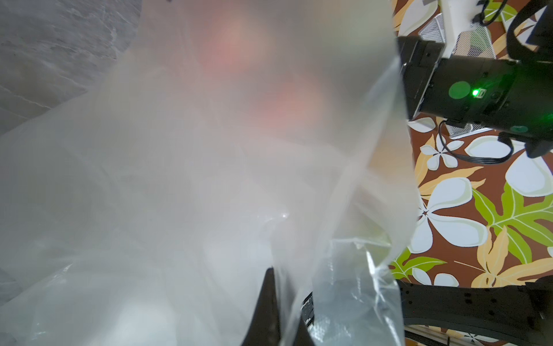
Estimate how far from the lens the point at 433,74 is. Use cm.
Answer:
Estimated at 19.0 centimeters.
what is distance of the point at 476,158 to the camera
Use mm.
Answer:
Roughly 521 millimeters from the viewpoint.
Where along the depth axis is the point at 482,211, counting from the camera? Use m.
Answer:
It's about 0.523 meters away.
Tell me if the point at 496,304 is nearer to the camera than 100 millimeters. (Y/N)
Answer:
N
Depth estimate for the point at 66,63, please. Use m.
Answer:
Close to 0.203 meters.
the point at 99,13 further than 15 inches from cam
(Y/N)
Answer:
N
